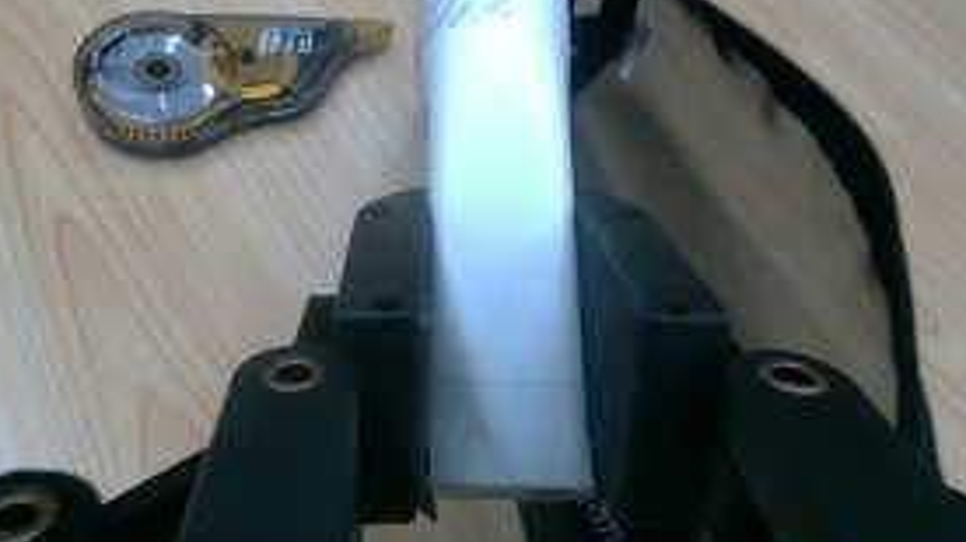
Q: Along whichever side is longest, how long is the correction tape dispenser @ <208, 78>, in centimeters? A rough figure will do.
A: Maybe 7 cm.
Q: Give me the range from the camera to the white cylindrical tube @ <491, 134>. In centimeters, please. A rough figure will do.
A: It's about 11 cm away.
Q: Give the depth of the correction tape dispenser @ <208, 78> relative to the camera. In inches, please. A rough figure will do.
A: The camera is 9 in from the correction tape dispenser @ <208, 78>.
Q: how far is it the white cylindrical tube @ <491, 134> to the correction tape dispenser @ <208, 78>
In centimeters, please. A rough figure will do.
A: Estimated: 14 cm.
